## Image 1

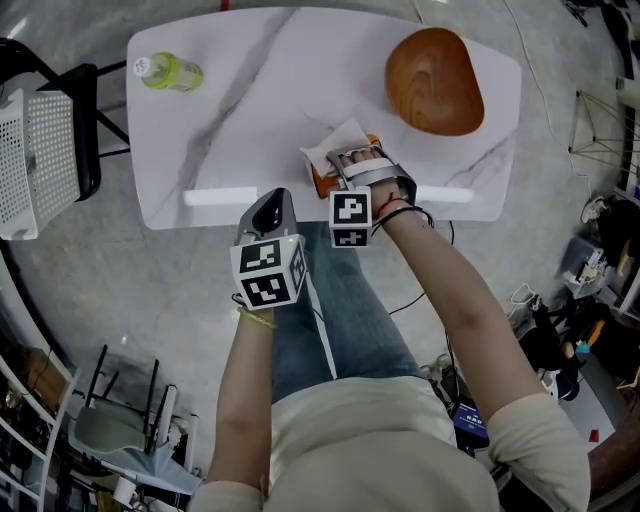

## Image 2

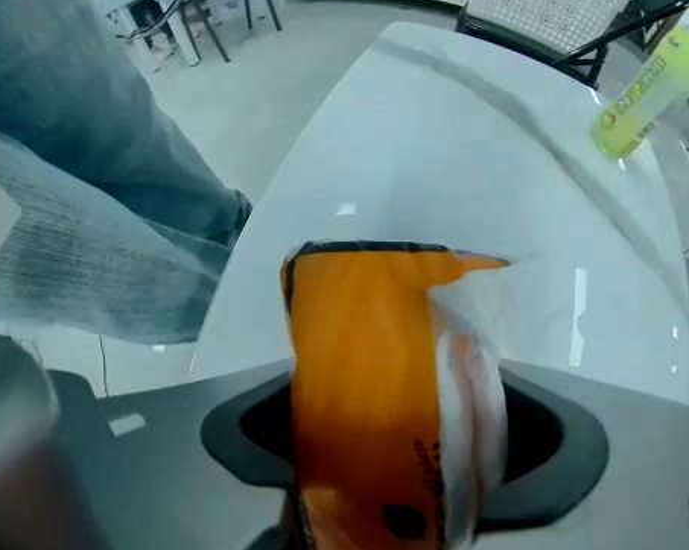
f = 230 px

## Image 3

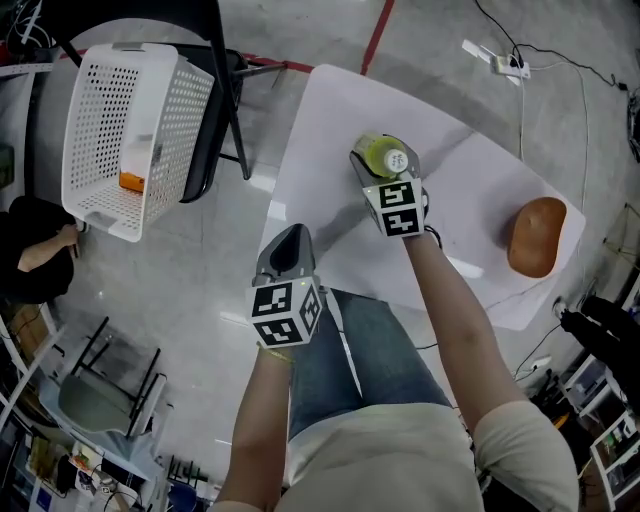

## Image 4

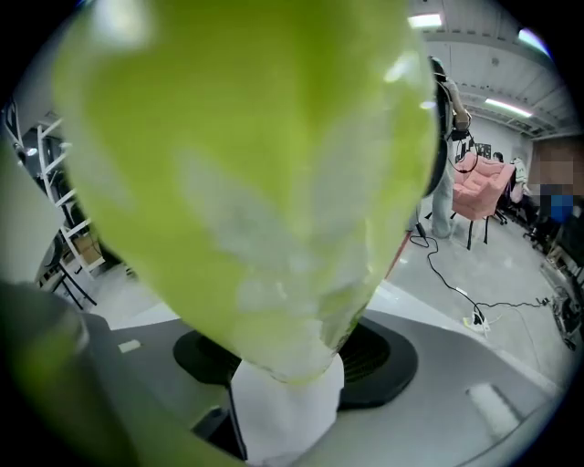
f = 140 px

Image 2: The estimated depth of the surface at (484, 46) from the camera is 21 cm.
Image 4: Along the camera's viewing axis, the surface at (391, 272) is 70 cm out.
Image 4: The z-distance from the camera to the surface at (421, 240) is 89 cm.
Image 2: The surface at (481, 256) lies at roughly 14 cm from the camera.
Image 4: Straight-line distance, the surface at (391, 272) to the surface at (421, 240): 55 cm.
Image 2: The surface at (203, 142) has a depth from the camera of 85 cm.
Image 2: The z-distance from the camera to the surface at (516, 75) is 18 cm.
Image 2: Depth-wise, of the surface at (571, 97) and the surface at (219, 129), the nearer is the surface at (571, 97).
